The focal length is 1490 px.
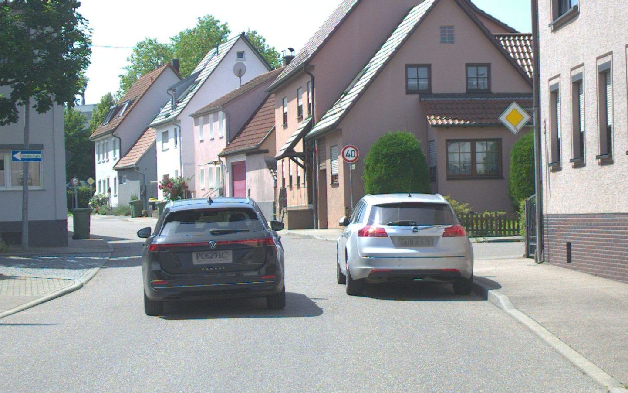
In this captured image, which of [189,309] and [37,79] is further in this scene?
[37,79]

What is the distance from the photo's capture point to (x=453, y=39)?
51.0m

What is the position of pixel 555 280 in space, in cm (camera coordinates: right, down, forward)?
(350, 120, 2159)

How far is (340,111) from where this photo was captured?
5333 centimetres

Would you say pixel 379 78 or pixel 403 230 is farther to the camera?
pixel 379 78

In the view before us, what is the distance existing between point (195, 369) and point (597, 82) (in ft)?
40.7

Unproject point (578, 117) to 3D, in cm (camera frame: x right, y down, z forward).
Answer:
(436, -128, 2468)

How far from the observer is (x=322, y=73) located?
5729cm

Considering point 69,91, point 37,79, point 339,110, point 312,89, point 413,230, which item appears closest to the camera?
point 413,230

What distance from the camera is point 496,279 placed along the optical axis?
22220mm

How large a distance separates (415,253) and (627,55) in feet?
13.6

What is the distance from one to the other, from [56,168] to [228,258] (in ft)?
79.1

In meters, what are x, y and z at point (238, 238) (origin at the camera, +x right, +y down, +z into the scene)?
(-0.90, 0.50, 17.73)

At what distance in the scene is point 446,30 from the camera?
5099cm

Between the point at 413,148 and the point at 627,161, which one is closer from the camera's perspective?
the point at 627,161

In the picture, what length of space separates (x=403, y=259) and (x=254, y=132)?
55.2 m

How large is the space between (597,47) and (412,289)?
15.8ft

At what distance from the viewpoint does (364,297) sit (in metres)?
20.4

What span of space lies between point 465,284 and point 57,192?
22153mm

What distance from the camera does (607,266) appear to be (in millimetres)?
22671

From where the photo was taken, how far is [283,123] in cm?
7156

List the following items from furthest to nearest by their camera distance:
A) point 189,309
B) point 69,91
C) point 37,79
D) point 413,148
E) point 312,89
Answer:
point 312,89, point 413,148, point 69,91, point 37,79, point 189,309

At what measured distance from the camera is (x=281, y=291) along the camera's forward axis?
17.8 metres
